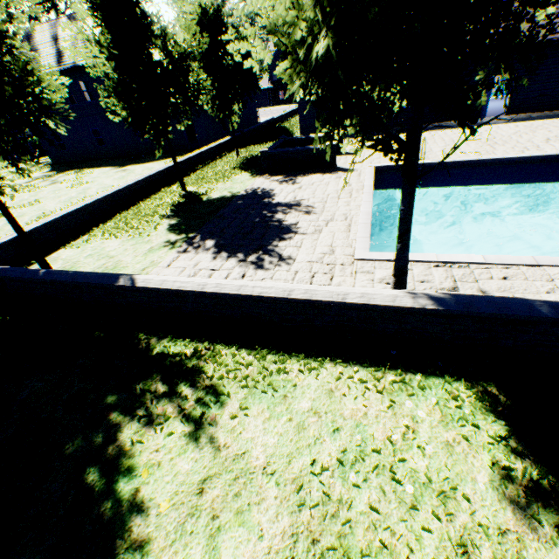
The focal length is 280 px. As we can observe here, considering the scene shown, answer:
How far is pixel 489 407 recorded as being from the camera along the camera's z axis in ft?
10.9

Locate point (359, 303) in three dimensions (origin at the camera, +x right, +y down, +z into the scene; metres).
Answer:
(1.14, 0.34, 3.97)

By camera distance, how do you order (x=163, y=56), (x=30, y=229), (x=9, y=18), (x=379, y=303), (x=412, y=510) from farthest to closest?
(x=163, y=56), (x=30, y=229), (x=9, y=18), (x=379, y=303), (x=412, y=510)

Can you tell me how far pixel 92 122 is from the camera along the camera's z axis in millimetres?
25656

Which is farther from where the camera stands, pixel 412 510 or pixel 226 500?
pixel 226 500

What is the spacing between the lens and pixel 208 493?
2979 millimetres

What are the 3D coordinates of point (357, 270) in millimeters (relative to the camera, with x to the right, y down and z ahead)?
(1668, -196, 5965)

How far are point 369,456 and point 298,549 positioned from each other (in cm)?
110

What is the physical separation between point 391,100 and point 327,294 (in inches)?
118

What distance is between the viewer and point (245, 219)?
30.1 ft

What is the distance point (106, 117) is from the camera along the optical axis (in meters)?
25.0

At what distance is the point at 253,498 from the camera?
2.88 meters

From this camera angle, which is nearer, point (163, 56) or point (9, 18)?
point (9, 18)

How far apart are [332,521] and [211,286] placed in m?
3.45

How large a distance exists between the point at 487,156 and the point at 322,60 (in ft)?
36.5

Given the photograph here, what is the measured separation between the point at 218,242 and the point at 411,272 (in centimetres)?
510

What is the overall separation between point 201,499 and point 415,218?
43.8ft

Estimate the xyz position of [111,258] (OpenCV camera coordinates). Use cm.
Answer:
(-491, -62, 816)

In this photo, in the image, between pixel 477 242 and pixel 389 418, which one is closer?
pixel 389 418

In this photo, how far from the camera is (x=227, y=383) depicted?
4.08 metres

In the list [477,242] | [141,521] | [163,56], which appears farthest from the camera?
[163,56]

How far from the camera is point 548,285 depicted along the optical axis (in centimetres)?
483

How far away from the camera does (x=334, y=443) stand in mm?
3215
